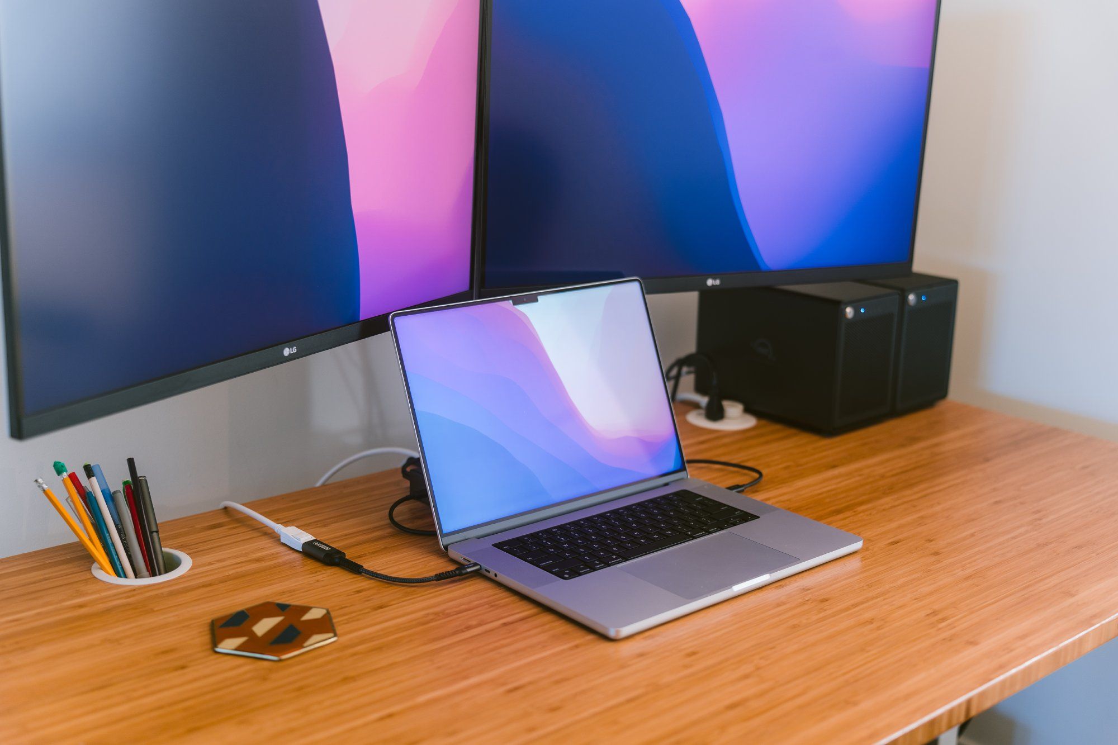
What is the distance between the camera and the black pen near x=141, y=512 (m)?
1.41 m from the camera.

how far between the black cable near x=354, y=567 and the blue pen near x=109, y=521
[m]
I'd say 0.23 m.

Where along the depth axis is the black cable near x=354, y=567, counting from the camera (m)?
That's 1.41 m.

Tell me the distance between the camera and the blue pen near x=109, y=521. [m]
Approximately 1.39 m.

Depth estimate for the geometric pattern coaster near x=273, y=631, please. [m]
I'd estimate 1.30 m.

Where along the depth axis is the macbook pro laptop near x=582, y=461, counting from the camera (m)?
I'd say 1.54 m.

